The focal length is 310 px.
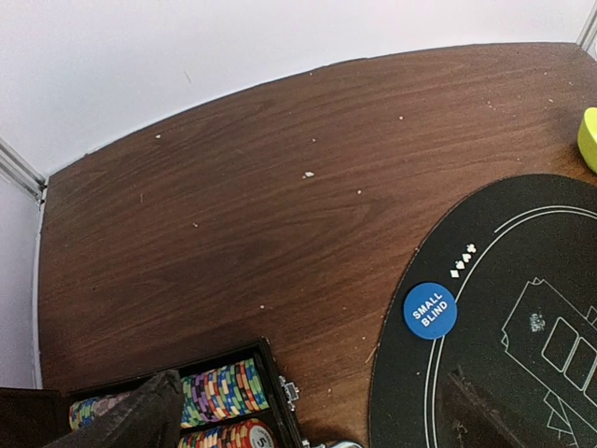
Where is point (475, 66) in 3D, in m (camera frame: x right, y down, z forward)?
(0.264, -0.262, 0.397)

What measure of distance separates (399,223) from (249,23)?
302 mm

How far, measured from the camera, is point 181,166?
0.341 meters

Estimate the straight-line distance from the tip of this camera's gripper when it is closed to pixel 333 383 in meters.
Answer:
0.155

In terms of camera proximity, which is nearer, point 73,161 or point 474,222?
point 474,222

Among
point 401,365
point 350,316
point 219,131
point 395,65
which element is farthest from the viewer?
point 395,65

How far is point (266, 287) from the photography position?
0.271m

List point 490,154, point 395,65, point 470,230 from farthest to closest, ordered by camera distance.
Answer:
point 395,65
point 490,154
point 470,230

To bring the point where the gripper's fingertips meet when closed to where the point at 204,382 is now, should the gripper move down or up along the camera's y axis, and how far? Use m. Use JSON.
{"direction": "down", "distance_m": 0.053}

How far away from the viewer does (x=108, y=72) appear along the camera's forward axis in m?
0.310

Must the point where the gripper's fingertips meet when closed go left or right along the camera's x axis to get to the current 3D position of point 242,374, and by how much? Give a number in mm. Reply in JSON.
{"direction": "left", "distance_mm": 45}

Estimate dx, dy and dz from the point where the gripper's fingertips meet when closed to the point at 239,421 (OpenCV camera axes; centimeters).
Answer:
(-5.3, 9.2, 11.4)

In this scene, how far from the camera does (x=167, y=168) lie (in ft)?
1.123

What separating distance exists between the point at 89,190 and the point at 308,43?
1.164ft

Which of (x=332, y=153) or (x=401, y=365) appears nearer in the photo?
(x=401, y=365)

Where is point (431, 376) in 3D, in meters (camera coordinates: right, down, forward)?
(0.101, 0.116, 0.223)

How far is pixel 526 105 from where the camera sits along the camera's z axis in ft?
1.168

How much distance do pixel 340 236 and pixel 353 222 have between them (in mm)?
19

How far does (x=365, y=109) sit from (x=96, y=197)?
0.355m

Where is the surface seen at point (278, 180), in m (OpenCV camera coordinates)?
(-0.030, -0.054, 0.320)

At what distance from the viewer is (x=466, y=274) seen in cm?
25.8

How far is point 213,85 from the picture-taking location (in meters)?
0.387

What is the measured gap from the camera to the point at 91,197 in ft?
1.105

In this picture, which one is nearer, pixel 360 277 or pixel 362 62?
pixel 360 277

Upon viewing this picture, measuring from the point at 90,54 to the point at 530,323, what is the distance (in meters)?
0.562

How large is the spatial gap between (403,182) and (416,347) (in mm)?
163

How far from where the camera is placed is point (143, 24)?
0.280 meters
